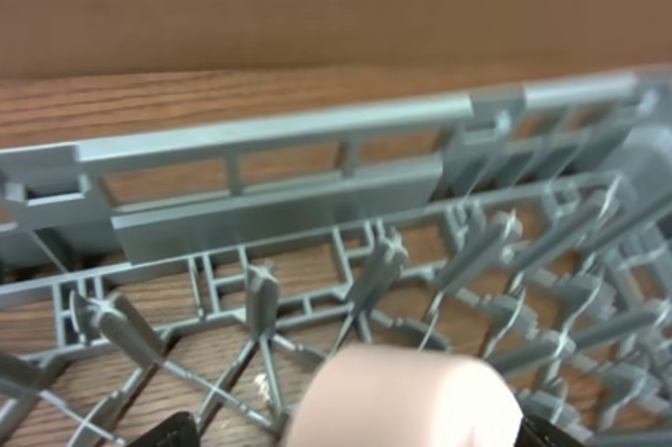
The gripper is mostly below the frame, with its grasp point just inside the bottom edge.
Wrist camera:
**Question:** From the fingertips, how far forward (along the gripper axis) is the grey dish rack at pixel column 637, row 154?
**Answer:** 21.9 cm

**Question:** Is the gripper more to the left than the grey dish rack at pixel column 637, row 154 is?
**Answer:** yep

